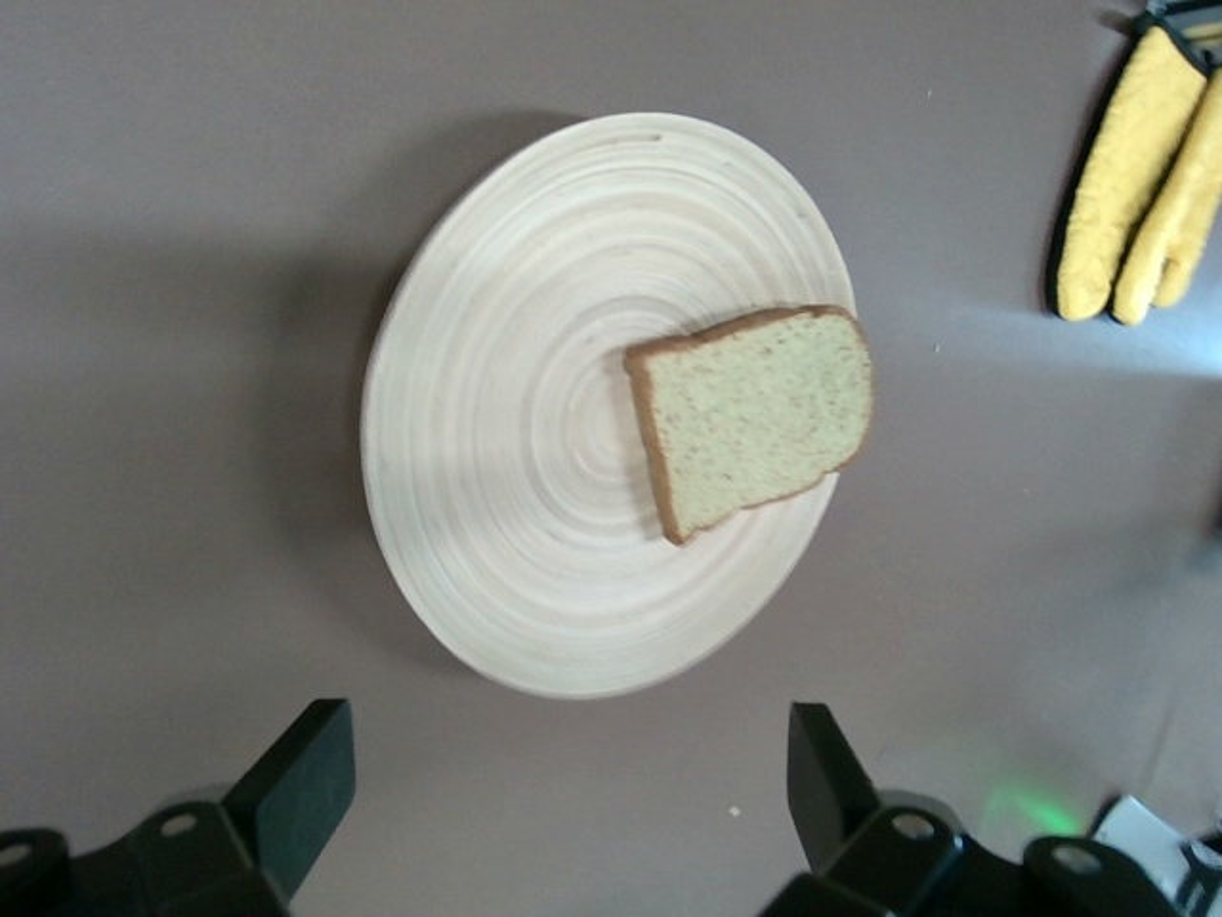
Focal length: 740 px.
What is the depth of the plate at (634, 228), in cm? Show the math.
Actual size ≈ 30.1 cm
Edges: (574, 696), (631, 114)
Size in pixels = sqrt((631 - 574)^2 + (696 - 114)^2) = 585 px
Depth = focal length * actual size / size in pixels = 740 * 30.1 / 585 = 38.1 cm
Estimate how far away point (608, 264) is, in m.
0.370
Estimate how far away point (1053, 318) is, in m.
0.647
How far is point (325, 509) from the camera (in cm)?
34.2
